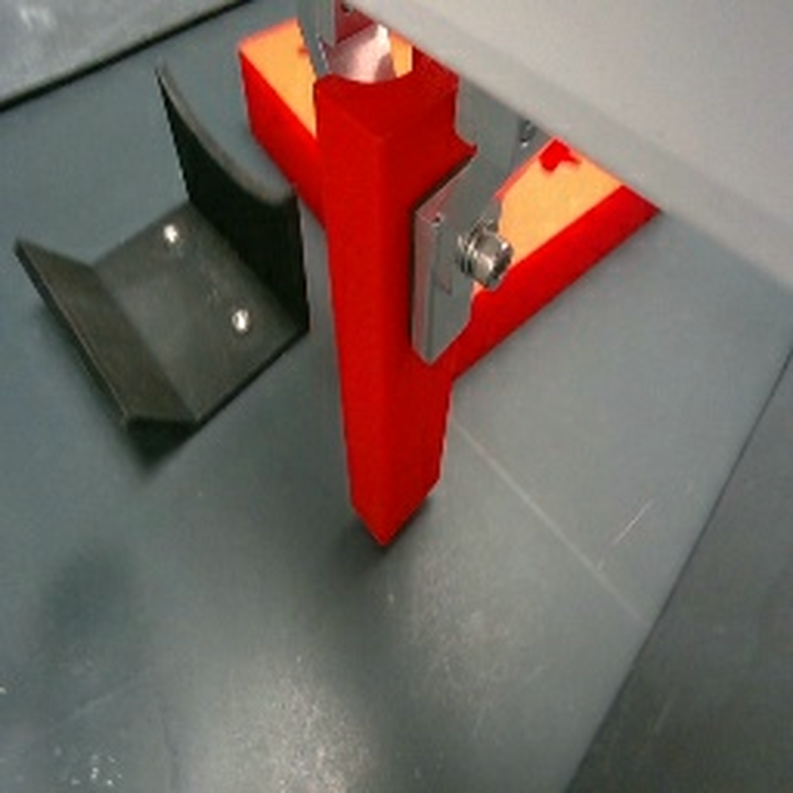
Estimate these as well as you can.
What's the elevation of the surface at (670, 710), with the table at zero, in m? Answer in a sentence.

It's 0.023m up.

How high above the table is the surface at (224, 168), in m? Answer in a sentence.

It's 0.056m up.

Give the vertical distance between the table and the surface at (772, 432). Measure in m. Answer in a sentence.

Its height is 0.015m.

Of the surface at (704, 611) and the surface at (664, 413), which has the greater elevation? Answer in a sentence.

It's the surface at (704, 611).

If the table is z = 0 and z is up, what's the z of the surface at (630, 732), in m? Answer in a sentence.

Its height is 0.016m.

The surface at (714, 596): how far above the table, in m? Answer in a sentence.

It's 0.021m up.

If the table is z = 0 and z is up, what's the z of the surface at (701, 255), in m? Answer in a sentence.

Its height is 0.000m.

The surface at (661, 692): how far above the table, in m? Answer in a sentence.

Its height is 0.019m.

